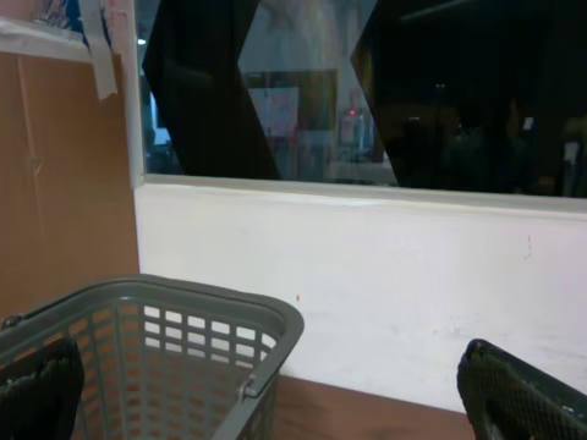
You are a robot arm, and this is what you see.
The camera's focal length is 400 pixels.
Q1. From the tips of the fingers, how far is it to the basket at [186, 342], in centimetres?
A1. 44.9

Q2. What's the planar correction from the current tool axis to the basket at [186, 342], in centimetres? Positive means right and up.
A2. [-10.4, -29.6]

